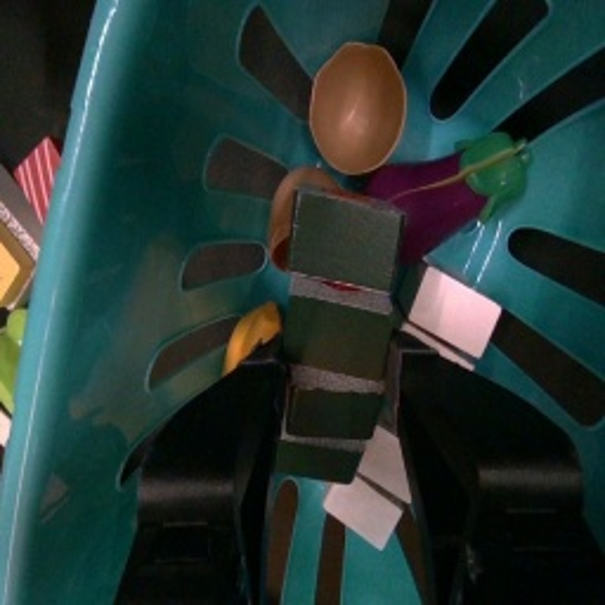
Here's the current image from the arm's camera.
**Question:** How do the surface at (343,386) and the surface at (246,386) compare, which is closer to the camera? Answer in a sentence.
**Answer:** From the camera's viewpoint, the closer of the surface at (343,386) and the surface at (246,386) is the surface at (246,386).

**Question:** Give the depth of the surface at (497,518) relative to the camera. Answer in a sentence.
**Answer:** Along the camera's viewing axis, the surface at (497,518) is 70 mm out.

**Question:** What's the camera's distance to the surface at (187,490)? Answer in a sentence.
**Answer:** Seen from the camera, the surface at (187,490) lies at a depth of 71 mm.

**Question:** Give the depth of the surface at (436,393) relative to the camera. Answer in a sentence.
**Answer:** The distance between the lens and the surface at (436,393) is 93 mm.

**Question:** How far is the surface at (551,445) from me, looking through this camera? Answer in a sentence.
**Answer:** In camera coordinates, the surface at (551,445) has a depth of 72 mm.

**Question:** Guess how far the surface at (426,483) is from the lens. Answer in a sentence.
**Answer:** Seen from the camera, the surface at (426,483) lies at a depth of 108 mm.

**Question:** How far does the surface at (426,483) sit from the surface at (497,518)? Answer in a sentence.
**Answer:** The surface at (497,518) and the surface at (426,483) are 39 mm apart.

